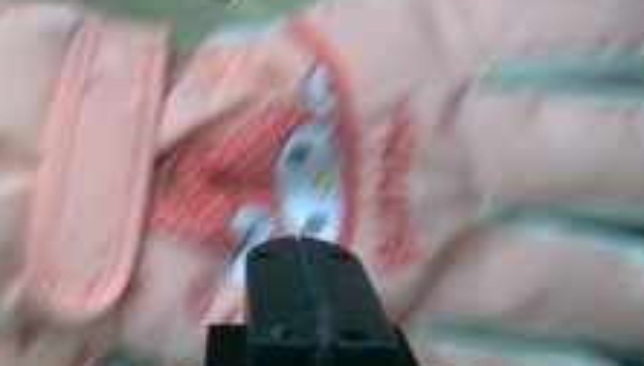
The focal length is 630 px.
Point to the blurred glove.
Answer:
[201, 169]

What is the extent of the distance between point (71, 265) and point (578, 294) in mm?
110

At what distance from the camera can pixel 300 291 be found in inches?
3.48

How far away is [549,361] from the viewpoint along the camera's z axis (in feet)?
0.427

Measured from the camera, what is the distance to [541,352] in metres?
0.131

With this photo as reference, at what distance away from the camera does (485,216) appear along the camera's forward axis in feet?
0.475

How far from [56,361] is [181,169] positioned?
0.060m

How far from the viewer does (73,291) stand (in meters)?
0.137

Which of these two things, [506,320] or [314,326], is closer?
[314,326]

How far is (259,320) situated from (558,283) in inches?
3.12

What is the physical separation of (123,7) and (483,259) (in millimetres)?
254

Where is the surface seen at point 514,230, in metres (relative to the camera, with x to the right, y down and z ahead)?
(0.042, 0.011, 0.145)

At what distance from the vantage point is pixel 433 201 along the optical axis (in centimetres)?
14.2

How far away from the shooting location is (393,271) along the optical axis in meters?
0.127

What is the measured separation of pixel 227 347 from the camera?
8.5 centimetres

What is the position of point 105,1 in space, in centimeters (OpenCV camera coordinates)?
(-11.2, -9.4, 32.4)
